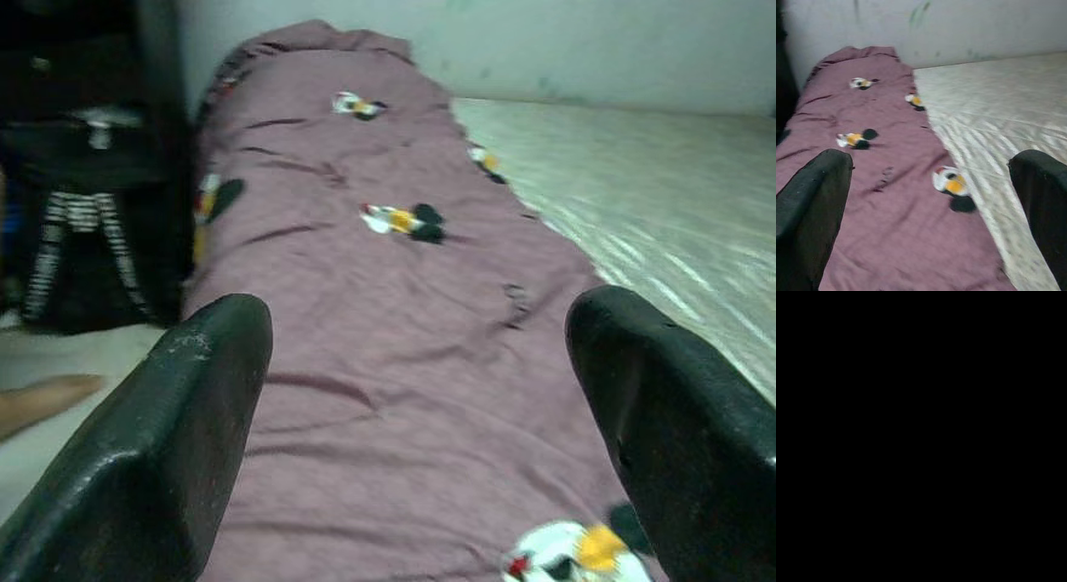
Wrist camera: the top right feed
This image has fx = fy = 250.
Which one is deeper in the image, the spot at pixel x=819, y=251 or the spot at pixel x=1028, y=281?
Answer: the spot at pixel x=1028, y=281
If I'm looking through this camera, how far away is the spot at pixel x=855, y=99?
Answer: 914 mm
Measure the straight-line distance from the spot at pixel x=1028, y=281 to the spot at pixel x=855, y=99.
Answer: 777 mm
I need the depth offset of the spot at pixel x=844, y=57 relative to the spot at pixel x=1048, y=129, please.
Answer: 467 mm
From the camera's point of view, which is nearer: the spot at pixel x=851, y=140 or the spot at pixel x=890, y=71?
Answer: the spot at pixel x=851, y=140
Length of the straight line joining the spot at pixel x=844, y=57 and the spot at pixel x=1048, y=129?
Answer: 951 mm
